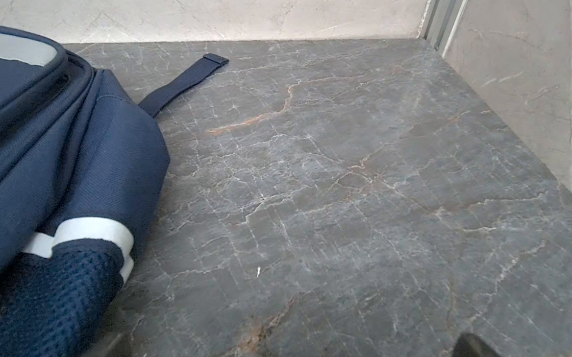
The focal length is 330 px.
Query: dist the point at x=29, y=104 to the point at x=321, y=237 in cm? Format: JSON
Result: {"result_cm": 19.0}
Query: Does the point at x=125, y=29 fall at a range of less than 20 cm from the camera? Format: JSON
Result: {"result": false}
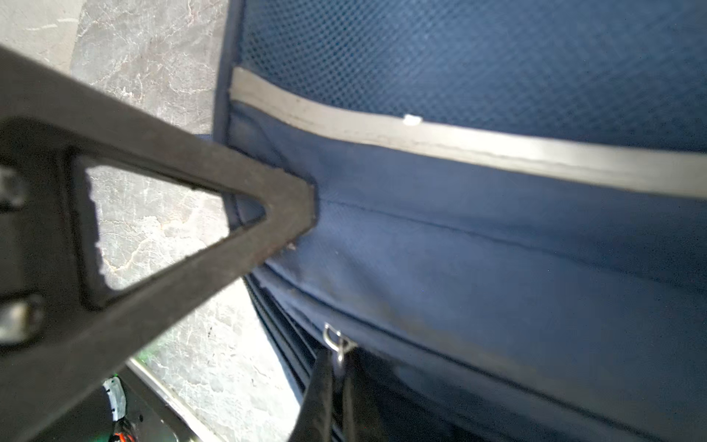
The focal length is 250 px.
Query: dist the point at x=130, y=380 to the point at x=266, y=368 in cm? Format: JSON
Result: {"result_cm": 15.5}
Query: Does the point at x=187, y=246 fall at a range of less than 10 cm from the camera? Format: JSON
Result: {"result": false}
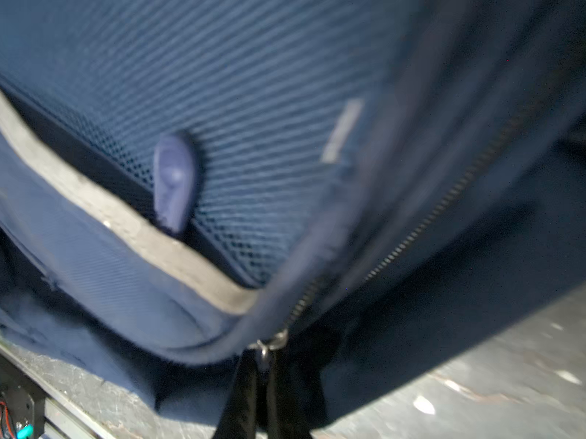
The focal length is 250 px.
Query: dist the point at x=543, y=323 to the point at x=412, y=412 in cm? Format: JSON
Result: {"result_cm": 6.9}
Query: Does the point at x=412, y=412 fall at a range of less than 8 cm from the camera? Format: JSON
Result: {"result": false}
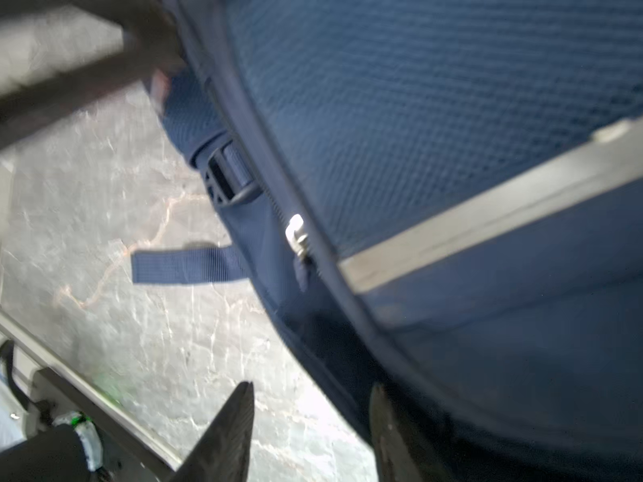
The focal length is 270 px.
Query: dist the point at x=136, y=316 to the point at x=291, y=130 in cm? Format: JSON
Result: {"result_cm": 22.5}
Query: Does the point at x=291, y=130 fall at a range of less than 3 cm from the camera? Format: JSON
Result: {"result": false}
